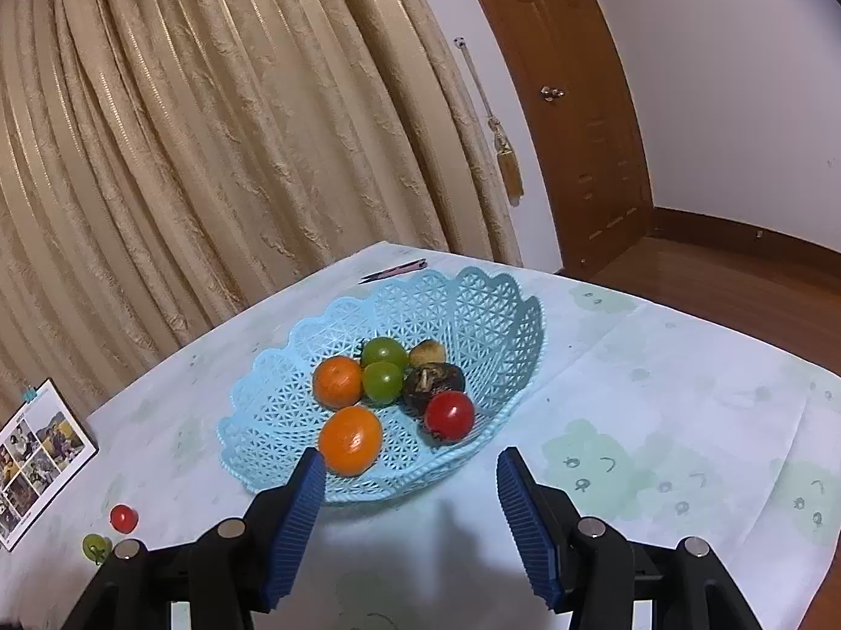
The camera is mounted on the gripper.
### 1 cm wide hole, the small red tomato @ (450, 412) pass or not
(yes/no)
No

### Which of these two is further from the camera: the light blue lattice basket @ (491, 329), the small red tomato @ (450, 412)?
The light blue lattice basket

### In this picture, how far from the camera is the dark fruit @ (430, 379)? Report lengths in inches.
9.0 in

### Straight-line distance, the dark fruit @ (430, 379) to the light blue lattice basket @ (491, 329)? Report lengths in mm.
60 mm

